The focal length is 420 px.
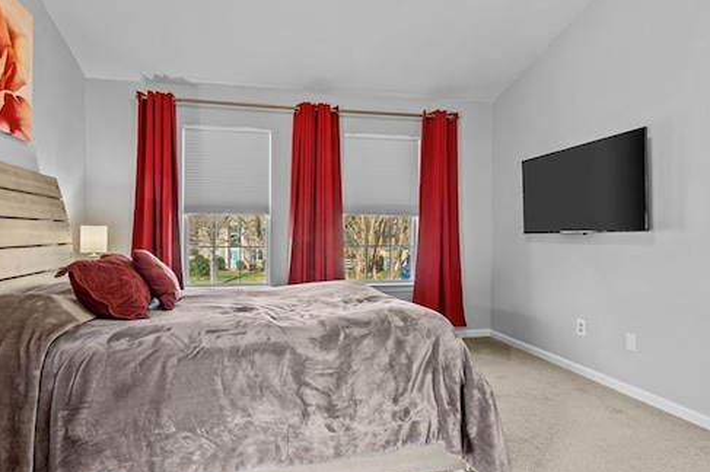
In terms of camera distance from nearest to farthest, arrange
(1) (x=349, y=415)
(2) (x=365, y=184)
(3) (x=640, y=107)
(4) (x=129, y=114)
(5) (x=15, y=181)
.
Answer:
(1) (x=349, y=415), (5) (x=15, y=181), (3) (x=640, y=107), (4) (x=129, y=114), (2) (x=365, y=184)

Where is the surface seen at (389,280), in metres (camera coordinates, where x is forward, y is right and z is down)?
(4.64, 0.36, 0.49)

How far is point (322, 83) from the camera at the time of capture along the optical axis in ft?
13.6

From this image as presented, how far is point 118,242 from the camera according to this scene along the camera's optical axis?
12.4 feet

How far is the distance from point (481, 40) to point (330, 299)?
9.31 feet

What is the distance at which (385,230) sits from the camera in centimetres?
466

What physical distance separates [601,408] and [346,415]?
6.85ft

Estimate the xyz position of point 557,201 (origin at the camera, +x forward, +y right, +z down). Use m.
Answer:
(3.69, 1.66, -0.28)

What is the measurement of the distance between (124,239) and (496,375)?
347 centimetres

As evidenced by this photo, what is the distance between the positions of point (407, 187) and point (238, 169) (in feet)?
5.88

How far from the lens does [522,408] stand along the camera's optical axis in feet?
9.24

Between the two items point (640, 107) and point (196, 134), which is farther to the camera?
point (196, 134)

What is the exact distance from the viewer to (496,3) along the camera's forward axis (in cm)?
345

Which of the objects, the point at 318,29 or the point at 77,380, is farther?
the point at 318,29

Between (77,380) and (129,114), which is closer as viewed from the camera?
(77,380)

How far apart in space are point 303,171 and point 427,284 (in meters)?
1.73

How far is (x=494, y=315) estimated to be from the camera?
4.74 m

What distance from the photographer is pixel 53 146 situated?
115 inches

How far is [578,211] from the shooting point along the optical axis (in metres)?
3.48

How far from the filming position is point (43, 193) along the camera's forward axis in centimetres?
260

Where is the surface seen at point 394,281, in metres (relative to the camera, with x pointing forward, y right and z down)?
(4.61, 0.40, 0.50)

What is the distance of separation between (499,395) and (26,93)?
366cm

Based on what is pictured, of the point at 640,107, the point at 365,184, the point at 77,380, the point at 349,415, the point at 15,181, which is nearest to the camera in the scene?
the point at 77,380
